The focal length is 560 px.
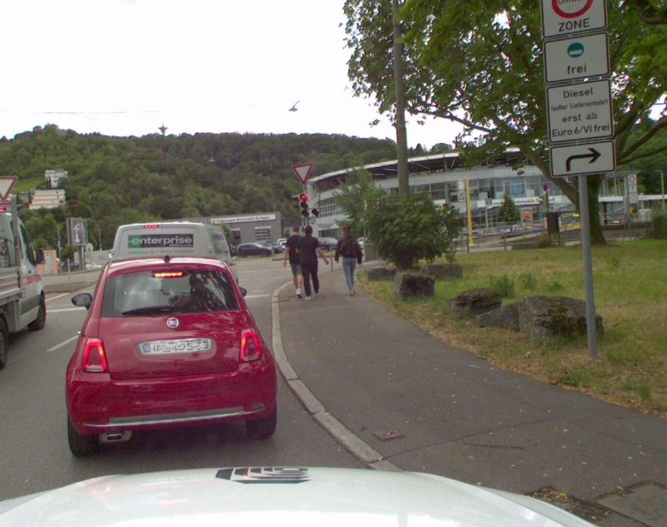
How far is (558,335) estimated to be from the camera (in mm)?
6909

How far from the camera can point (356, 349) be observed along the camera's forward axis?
7697 mm

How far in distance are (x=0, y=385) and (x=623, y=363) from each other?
266 inches

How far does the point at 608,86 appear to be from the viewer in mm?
6186

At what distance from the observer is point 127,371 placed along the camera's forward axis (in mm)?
3905

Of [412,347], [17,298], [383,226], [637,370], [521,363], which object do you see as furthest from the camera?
[383,226]

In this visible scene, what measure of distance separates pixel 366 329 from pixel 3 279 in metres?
5.37

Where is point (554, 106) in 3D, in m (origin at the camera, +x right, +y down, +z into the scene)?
(2.25, -1.63, 6.28)

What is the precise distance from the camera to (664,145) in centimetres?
2425

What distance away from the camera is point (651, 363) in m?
5.94

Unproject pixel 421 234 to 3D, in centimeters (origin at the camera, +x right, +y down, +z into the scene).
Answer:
(259, -89, 1811)

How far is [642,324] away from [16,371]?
798cm

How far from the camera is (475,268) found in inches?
739

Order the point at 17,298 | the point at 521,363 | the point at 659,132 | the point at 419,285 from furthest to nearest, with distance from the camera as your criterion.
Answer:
the point at 659,132 > the point at 419,285 > the point at 17,298 > the point at 521,363

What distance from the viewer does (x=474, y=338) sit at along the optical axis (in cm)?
787

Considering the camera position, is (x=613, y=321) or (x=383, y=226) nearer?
(x=613, y=321)

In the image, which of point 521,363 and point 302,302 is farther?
point 302,302

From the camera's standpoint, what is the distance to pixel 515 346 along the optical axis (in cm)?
700

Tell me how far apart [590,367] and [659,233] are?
3204 centimetres

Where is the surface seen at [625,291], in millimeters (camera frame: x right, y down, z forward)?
(5170, 490, 11124)

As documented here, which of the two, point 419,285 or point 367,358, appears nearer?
point 367,358

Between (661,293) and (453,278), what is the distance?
496 cm

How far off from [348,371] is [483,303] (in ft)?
11.1
